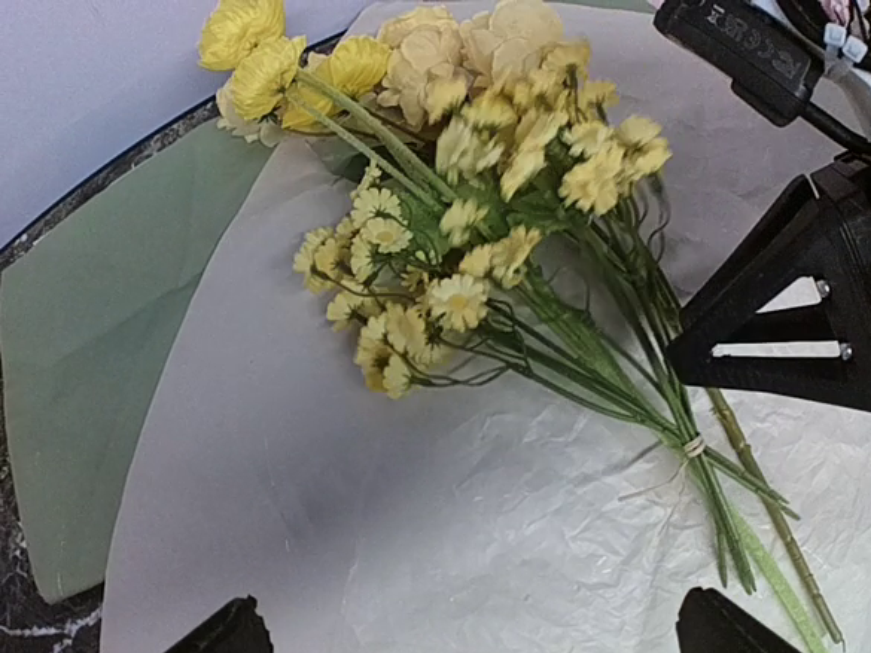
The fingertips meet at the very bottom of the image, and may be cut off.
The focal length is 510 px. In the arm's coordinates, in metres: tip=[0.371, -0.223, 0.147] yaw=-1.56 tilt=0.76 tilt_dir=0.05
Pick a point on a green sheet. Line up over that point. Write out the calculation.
Green sheet: at (75, 402)
Spot straight below the gripper: (487, 576)
Error right in the picture ~ -0.246 m
Error up in the picture ~ 0.082 m
Picture right, in the arm's axes = (cos(yaw), sin(yaw)) = (cos(-1.56), sin(-1.56)) = (0.011, -1.000)
Picture up, in the arm's axes = (-sin(yaw), cos(yaw)) = (1.000, 0.011)
Move = error right * picture right + error up * picture up = -0.246 * (0.011, -1.000) + 0.082 * (1.000, 0.011) = (0.079, 0.247) m
New position = tip + move = (0.371, -0.223) + (0.079, 0.247) = (0.450, 0.024) m
Distance to move = sqrt(0.079**2 + 0.247**2) = 0.259 m
Lined up before the move (within 0.02 m)? 0.259 >= 0.02, so no
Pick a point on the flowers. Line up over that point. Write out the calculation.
Flowers: at (492, 253)
Spot straight below the gripper: (487, 576)
Error right in the picture ~ 0.006 m
Error up in the picture ~ 0.129 m
Picture right, in the arm's axes = (cos(yaw), sin(yaw)) = (cos(-1.56), sin(-1.56)) = (0.011, -1.000)
Picture up, in the arm's axes = (-sin(yaw), cos(yaw)) = (1.000, 0.011)
Move = error right * picture right + error up * picture up = 0.006 * (0.011, -1.000) + 0.129 * (1.000, 0.011) = (0.129, -0.005) m
New position = tip + move = (0.371, -0.223) + (0.129, -0.005) = (0.500, -0.228) m
Distance to move = sqrt(0.129**2 + (-0.005)**2) = 0.129 m
Lined up before the move (within 0.02 m)? 0.129 >= 0.02, so no
